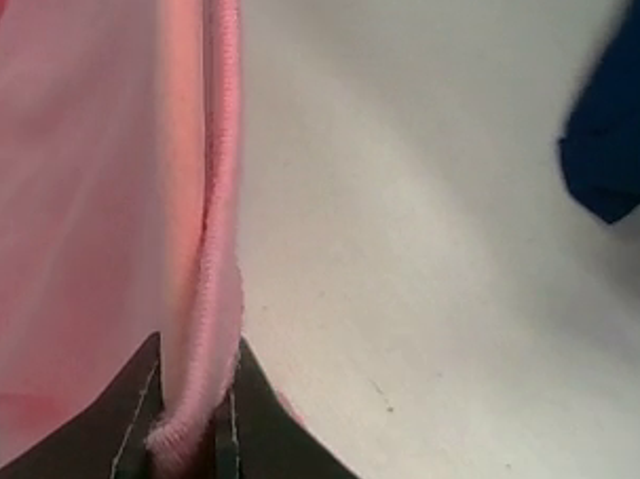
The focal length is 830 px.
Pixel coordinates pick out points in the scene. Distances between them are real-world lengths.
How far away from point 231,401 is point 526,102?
456 millimetres

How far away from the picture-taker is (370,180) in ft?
1.64

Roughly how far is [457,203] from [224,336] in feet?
1.35

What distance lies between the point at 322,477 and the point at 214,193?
41 millimetres

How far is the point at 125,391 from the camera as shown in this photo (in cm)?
10.8

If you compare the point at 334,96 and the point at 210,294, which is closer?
the point at 210,294

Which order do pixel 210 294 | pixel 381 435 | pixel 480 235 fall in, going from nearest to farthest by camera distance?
pixel 210 294 < pixel 381 435 < pixel 480 235

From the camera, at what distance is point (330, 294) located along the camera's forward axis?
480mm

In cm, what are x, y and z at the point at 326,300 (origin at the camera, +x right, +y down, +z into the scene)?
(0.3, 3.5, 47.9)

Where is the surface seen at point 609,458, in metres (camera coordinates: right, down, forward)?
(0.163, 0.125, 0.484)

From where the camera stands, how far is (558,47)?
1.767 feet

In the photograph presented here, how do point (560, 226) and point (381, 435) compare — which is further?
point (560, 226)

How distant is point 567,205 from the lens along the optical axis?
515 millimetres

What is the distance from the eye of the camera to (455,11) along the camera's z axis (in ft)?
1.75

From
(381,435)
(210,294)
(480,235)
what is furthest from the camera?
(480,235)

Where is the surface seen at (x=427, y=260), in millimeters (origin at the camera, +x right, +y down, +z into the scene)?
(62, 13, 494)

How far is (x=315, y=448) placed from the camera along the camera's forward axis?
0.300 ft

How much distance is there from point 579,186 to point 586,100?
5.3cm

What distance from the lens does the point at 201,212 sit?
0.11m

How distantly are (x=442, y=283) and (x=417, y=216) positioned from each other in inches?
1.67

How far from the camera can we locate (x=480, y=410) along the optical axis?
0.48m

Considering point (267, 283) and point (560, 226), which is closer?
point (267, 283)
